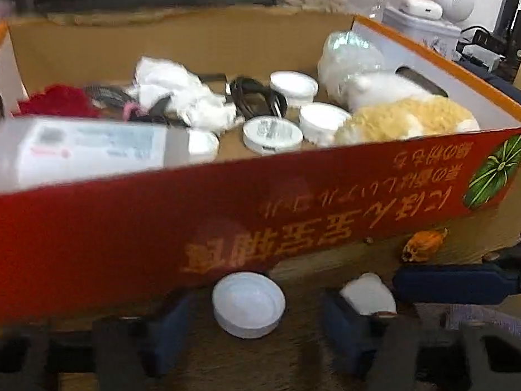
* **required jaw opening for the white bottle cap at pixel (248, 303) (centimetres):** 3.0
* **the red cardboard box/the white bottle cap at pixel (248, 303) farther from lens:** white bottle cap
